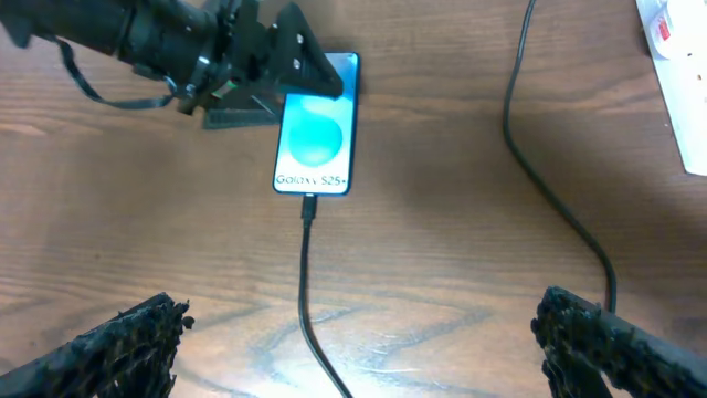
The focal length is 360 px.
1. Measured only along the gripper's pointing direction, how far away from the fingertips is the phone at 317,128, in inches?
about 10.9 inches
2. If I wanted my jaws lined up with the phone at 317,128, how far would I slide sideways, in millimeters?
left by 34 millimeters
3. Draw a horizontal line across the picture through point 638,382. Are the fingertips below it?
no
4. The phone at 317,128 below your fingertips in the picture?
no
